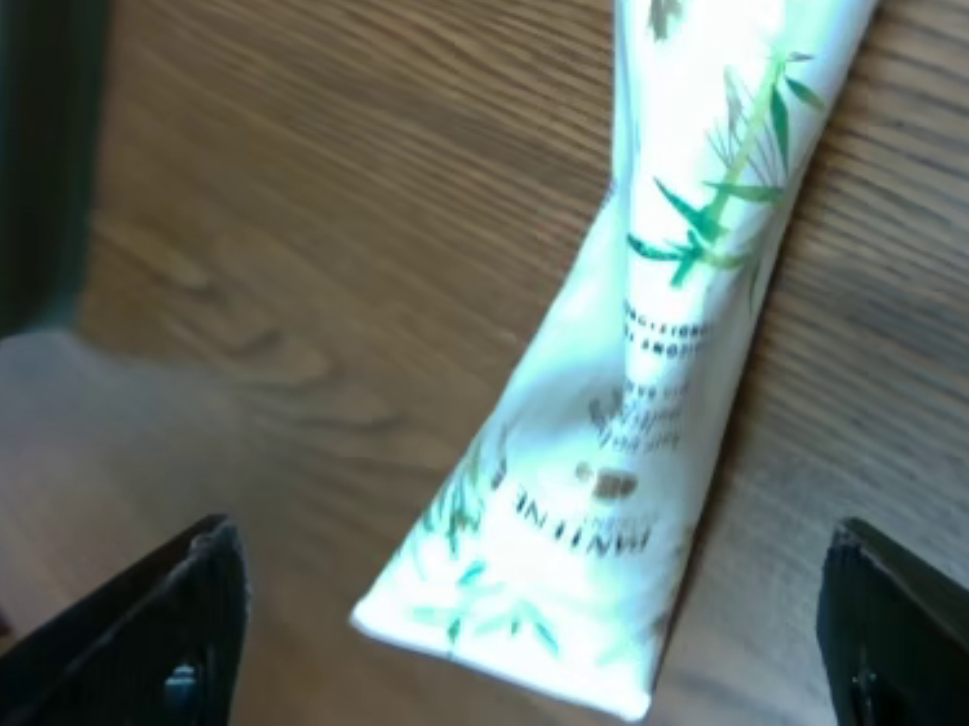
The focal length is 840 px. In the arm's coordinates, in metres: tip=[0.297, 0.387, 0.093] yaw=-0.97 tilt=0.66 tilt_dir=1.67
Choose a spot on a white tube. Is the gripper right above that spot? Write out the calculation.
White tube: pixel (528, 582)
Going straight down, the gripper lands at: (802, 373)
Offset right in the picture ~ -0.042 m
Offset up in the picture ~ -0.042 m
Picture right, in the arm's axes = (cos(yaw), sin(yaw)) = (cos(-0.97), sin(-0.97)) = (0.565, -0.825)
Picture up, in the arm's axes = (-sin(yaw), cos(yaw)) = (0.825, 0.565)
Move = offset right * picture right + offset up * picture up = -0.042 * (0.565, -0.825) + (-0.042) * (0.825, 0.565) = (-0.058, 0.011) m
New position = tip + move = (0.297, 0.387) + (-0.058, 0.011) = (0.239, 0.398) m
Distance to move = sqrt((-0.058)**2 + 0.011**2) = 0.059 m
Lined up (within 0.02 m)? 0.059 >= 0.02, so no
